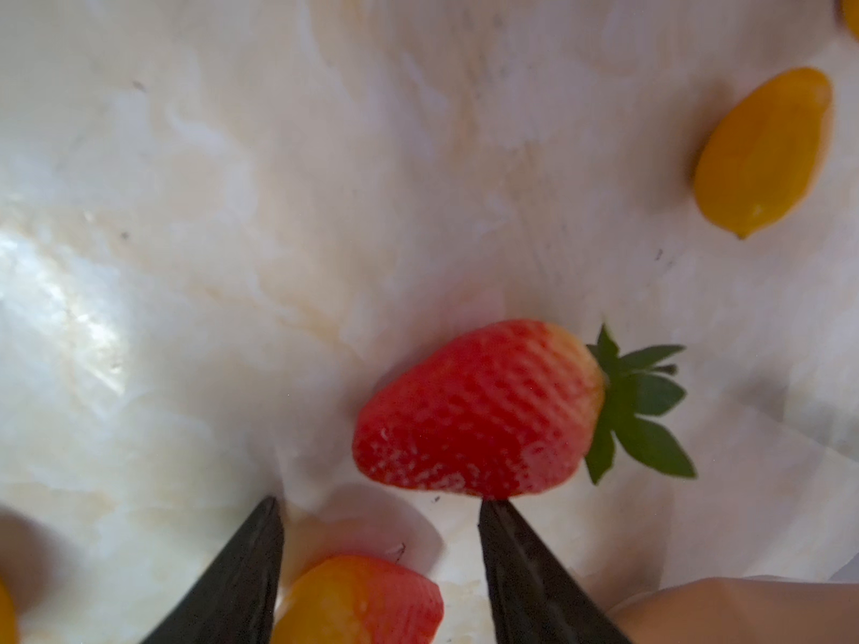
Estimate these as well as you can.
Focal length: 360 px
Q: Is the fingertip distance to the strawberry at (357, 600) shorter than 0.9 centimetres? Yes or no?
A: No
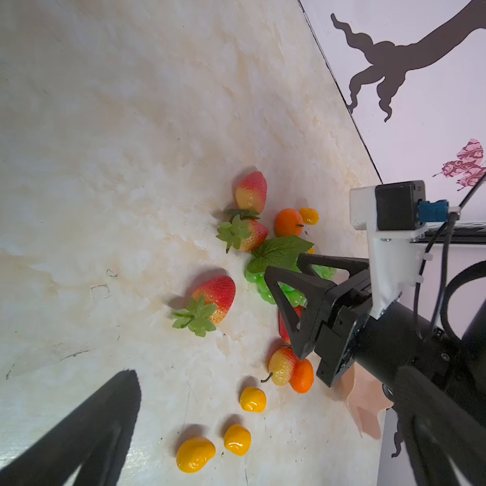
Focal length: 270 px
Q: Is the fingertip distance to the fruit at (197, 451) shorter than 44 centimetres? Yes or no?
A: Yes
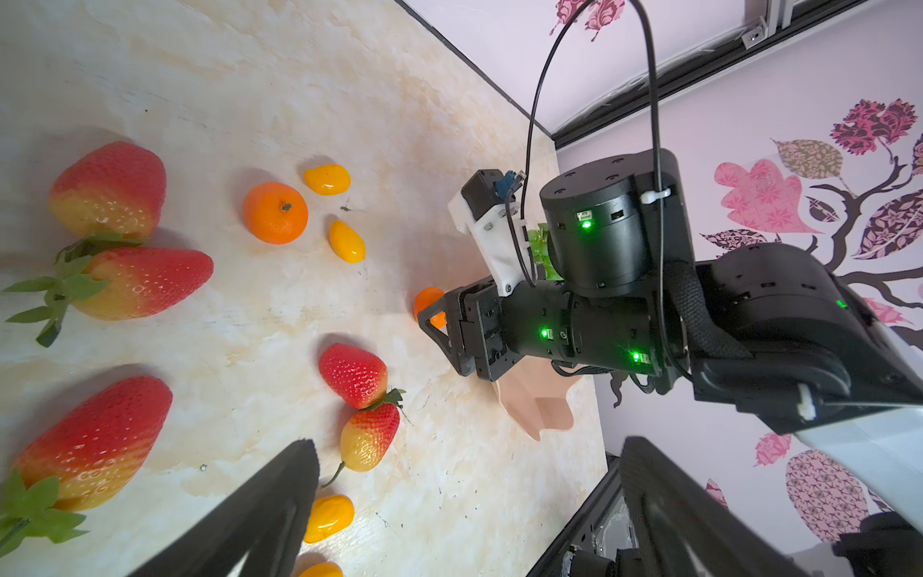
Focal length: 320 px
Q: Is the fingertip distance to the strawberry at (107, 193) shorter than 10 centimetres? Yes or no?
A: No
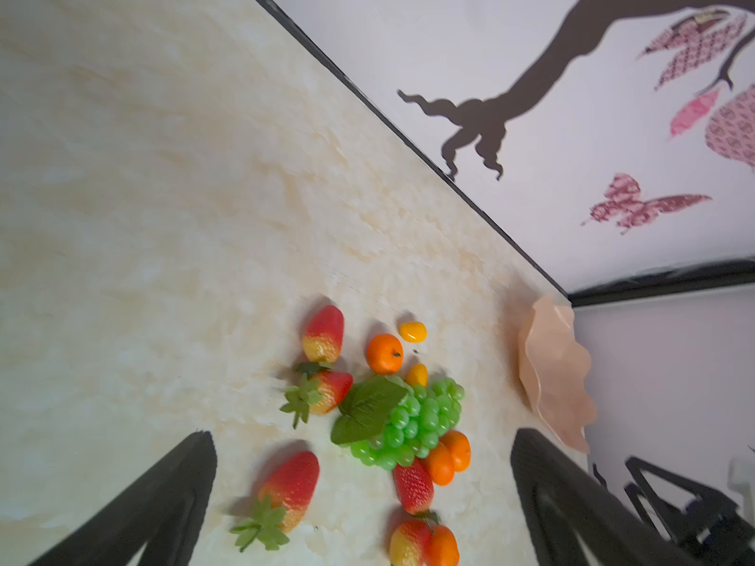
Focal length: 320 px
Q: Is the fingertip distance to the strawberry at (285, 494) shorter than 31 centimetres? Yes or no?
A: Yes
